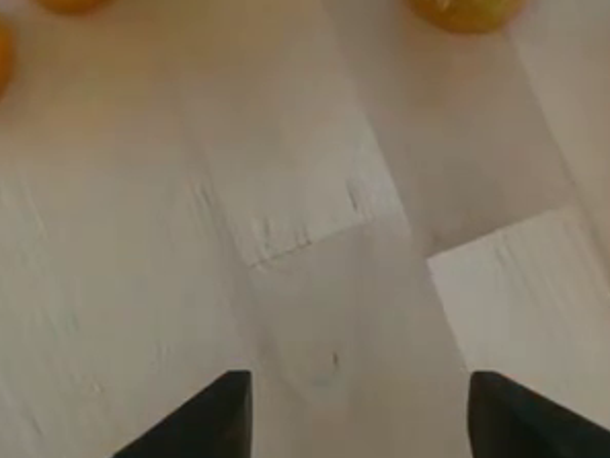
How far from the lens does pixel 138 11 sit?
0.630 ft

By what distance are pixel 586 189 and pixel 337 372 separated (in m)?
0.084

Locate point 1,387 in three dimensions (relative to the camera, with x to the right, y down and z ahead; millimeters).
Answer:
(-80, 42, 172)

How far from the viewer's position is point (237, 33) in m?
0.191

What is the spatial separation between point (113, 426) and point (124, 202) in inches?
2.34

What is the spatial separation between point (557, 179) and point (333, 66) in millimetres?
69

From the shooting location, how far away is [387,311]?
6.94 inches

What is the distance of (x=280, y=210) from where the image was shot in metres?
0.181

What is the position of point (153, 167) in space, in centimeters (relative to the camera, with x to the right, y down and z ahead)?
(-4.1, -1.6, 18.3)

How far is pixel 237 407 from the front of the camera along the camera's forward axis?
8.6cm

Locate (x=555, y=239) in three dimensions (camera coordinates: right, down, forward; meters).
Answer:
(0.068, 0.003, 0.180)

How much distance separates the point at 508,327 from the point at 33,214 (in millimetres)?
131

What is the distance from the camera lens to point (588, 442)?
75 mm

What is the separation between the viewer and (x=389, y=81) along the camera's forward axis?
188 millimetres

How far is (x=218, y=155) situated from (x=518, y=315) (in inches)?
3.59

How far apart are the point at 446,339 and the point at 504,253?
0.092ft

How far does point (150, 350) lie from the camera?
174 millimetres

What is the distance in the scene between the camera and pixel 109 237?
0.590 feet
